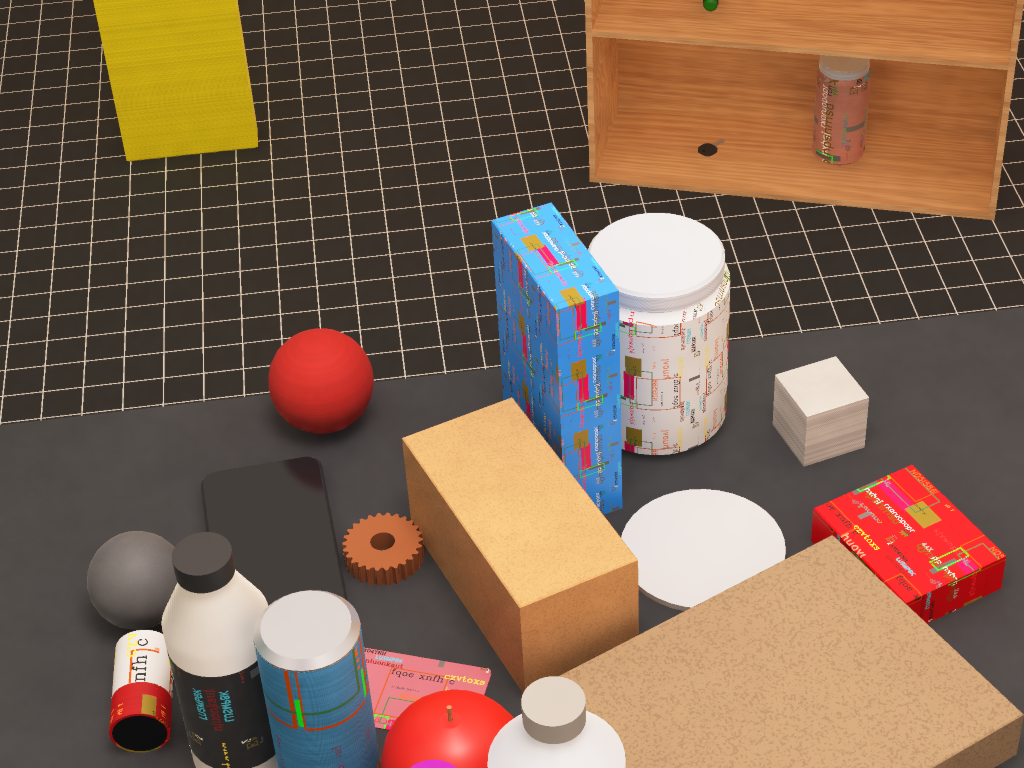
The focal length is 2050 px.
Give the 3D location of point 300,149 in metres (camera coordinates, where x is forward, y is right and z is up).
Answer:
(2.944, -0.304, 0.337)

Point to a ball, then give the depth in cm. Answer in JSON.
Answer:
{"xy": [320, 381], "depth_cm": 126.6}

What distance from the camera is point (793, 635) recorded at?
1120 millimetres

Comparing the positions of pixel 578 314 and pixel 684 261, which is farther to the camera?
pixel 684 261

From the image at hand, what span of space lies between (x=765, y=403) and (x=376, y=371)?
1.301 m

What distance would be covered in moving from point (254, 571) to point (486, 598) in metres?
0.154

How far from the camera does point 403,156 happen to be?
9.576 ft

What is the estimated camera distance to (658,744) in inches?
42.07

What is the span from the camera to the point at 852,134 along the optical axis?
2.800 m

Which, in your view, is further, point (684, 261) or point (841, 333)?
point (841, 333)

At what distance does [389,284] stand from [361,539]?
1499 millimetres

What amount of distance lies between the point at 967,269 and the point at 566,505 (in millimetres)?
1636

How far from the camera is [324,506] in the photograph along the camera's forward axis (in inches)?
49.23

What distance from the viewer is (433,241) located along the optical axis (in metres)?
2.766

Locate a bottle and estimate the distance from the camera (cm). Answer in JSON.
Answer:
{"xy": [217, 656], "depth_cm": 103.3}

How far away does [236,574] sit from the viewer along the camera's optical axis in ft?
3.407

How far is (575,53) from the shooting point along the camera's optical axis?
122.06 inches

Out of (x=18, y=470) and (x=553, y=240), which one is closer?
(x=553, y=240)

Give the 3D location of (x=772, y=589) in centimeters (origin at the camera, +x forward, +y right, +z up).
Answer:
(114.6, 14.6, -11.5)
